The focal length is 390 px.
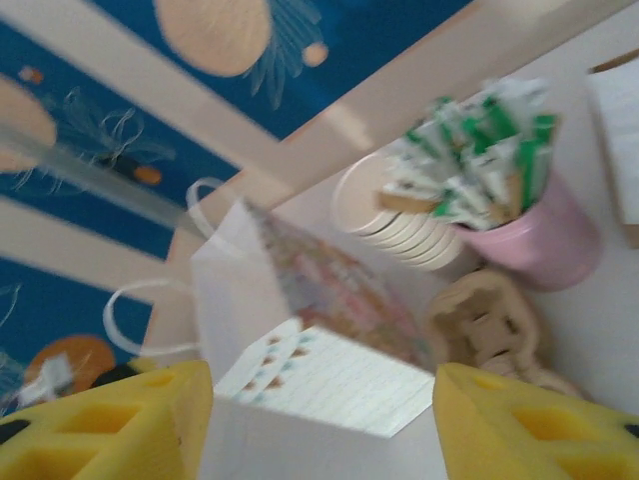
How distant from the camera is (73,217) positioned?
849 mm

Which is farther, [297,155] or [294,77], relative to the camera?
[297,155]

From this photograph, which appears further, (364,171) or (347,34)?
(347,34)

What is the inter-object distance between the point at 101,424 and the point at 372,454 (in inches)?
19.77

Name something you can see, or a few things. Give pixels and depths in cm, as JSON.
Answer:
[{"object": "bag", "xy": [321, 277], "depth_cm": 41.0}]

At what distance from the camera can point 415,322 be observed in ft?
1.748

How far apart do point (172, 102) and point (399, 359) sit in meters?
0.604

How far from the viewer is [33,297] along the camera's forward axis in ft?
2.454

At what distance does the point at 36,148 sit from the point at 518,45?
3.081 feet

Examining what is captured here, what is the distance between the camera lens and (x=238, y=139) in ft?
2.585

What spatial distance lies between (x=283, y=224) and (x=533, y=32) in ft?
1.518

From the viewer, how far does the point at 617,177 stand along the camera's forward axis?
0.384 meters

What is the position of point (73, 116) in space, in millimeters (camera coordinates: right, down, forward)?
(-480, -243, 764)

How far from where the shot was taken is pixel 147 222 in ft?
3.195

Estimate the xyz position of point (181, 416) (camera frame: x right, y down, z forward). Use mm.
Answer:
(-27, 34, 76)

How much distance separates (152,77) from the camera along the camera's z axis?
26.49 inches

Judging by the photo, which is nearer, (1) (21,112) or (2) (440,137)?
(2) (440,137)

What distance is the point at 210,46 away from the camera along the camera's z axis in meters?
0.616
